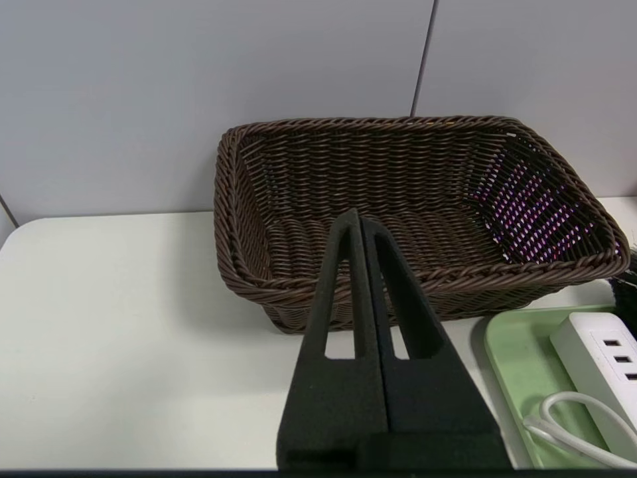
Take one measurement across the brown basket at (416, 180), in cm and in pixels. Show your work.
Actual span ~ 29.8 cm
Edges: (214, 233), (596, 199)
Span in pixels = sqrt((596 - 214)**2 + (233 - 199)**2) = 384 px
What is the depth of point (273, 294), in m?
0.263
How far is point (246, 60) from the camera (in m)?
0.358
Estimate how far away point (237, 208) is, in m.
0.332
